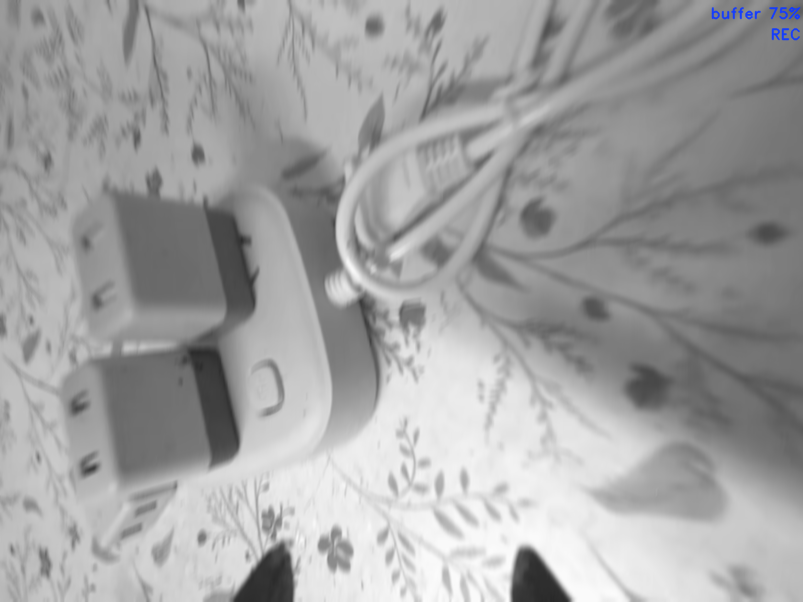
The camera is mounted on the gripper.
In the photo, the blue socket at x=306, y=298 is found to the left of the gripper.
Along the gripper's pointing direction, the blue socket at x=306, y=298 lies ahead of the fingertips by 8 centimetres.
